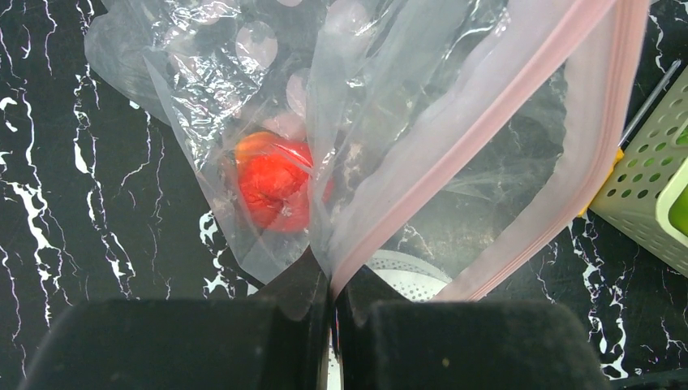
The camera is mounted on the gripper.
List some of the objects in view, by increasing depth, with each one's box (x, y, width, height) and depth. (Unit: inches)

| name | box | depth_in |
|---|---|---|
| green object | [669, 187, 19, 49] | 9.1 |
| light green plastic basket | [591, 70, 97, 206] | 9.9 |
| screwdriver with yellow handle | [578, 60, 104, 157] | 11.9 |

